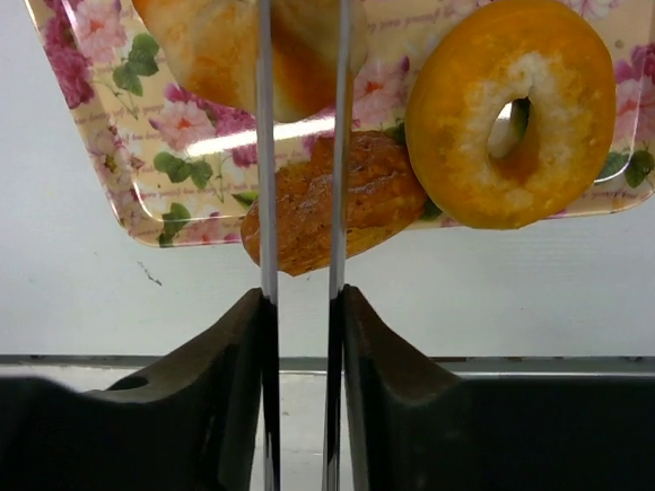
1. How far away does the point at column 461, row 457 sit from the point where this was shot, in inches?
1.3 inches.
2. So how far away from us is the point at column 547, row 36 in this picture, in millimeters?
169 millimeters.
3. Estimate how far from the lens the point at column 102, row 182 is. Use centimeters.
26.0 centimeters.
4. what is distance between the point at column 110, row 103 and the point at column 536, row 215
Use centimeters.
23.3 centimeters.
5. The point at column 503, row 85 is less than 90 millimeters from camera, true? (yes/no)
No.
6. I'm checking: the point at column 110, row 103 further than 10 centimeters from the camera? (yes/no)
Yes.
